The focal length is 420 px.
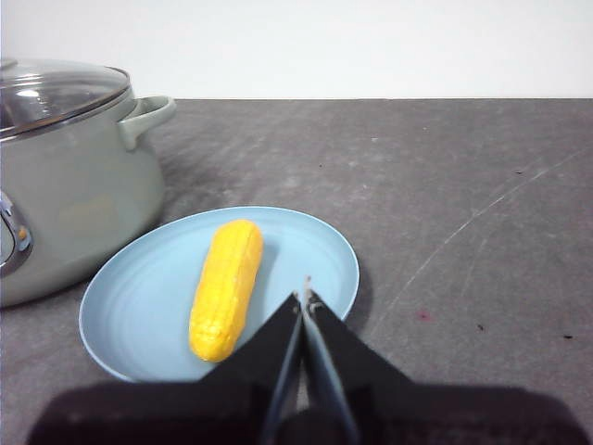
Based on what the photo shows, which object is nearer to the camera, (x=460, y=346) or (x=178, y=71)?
(x=460, y=346)

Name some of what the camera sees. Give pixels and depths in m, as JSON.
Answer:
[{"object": "corn", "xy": [226, 287], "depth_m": 0.277}, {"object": "plate", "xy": [131, 306], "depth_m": 0.314}]

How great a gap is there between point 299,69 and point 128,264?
52.5 cm

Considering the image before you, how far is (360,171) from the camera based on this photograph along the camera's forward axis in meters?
0.497

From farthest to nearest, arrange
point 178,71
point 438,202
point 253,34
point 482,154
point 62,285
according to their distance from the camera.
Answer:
point 178,71, point 253,34, point 482,154, point 438,202, point 62,285

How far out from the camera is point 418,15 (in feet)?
2.149

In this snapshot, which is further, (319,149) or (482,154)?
(319,149)

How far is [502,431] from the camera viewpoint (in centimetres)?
5.3

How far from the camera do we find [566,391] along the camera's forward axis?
236 millimetres

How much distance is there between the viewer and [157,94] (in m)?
0.841

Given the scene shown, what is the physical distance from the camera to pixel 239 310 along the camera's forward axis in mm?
273

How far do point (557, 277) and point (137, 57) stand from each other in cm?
79.4

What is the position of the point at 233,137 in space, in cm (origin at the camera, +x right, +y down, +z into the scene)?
(-10.6, -12.6, 63.0)

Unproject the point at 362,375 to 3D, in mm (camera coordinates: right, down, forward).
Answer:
(11, 30, 82)

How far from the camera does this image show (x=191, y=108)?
77.6 centimetres

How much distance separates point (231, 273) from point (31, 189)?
0.146 m

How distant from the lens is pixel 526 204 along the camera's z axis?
0.406 m

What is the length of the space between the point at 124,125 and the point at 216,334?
0.185 metres
